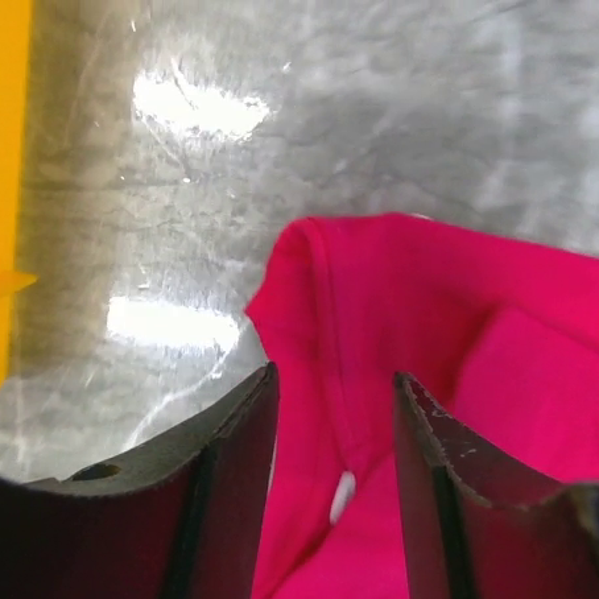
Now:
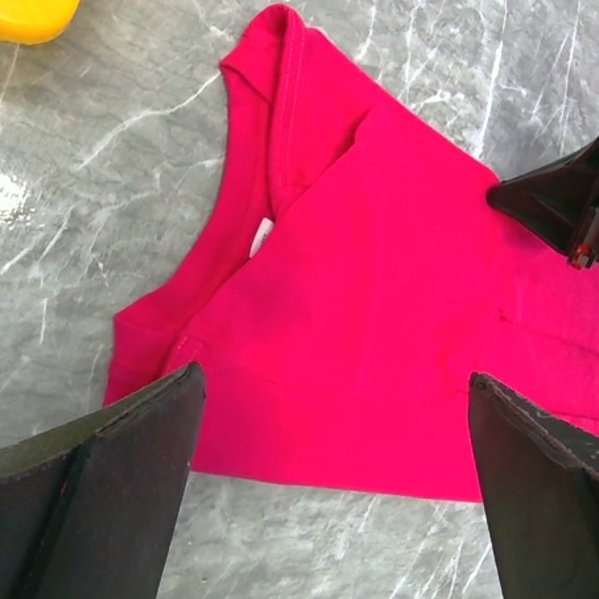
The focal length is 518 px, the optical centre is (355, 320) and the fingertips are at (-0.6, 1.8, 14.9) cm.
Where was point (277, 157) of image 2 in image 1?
[341, 415]
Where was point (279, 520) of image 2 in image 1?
out of view
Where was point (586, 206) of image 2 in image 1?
out of view
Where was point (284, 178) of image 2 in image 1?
[355, 437]
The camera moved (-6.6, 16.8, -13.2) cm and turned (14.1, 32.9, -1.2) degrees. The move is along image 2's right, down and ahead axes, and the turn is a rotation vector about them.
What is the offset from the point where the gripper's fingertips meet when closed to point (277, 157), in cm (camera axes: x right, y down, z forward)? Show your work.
Same point in image 1: (341, 415)
Lens distortion: small
Corrected for the turn = (341, 415) rotated by (-14.1, -32.9, 1.2) degrees = (-26, 595)
Disparity in y = 595 - 157 = 438 px
Pixels from centre = 595 - 320 = 275 px
Depth = (focal length * move down - pixels from centre * move ahead) / disparity = (518 * 16.8 - 275 * (-13.2)) / 438 = (8702.4 - (-3630)) / 438 = 12332.4 / 438 = 28.2 cm
Right of the camera = (x - centre x) * depth / focal length = (277 - 355) * 28.2 / 518 = -4.2 cm
Down from the camera = (y - centre y) * depth / focal length = (157 - 320) * 28.2 / 518 = -8.9 cm
From the fingertips = (right, down, depth) - fingertips = (-4.2, -8.9, 28.2) - (-0.6, 1.8, 14.9) = (-3.6, -10.7, 13.3) cm
Between the fingers? no
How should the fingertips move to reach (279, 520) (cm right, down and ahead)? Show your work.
Same point in image 1: out of view, so can't triangulate
Estimated depth ≈ 31.6 cm
Right of the camera = (x - centre x) * depth / focal length = (279 - 355) * 31.6 / 518 = -4.6 cm
Down from the camera = (y - centre y) * depth / focal length = (520 - 320) * 31.6 / 518 = 12.2 cm
From the fingertips = (right, down, depth) - fingertips = (-4.6, 12.2, 31.6) - (-0.6, 1.8, 14.9) = (-4.0, 10.4, 16.7) cm
Between the fingers? no
